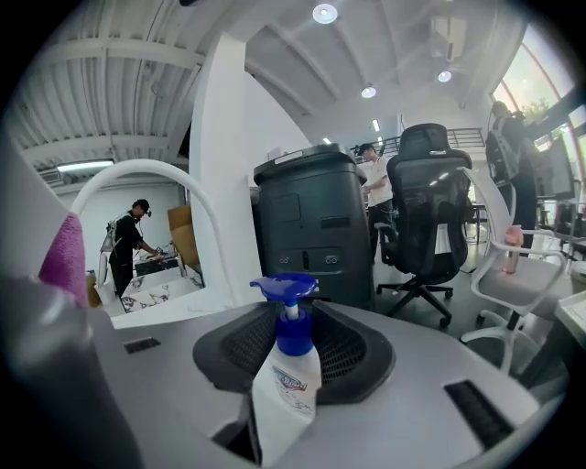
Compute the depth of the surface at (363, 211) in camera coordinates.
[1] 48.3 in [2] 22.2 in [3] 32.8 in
2
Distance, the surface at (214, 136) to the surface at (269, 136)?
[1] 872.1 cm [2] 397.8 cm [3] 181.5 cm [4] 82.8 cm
3
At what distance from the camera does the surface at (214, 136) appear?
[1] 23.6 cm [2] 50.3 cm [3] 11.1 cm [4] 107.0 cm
2
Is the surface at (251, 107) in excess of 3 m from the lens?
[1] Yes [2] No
2
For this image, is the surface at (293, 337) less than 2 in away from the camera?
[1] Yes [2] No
2
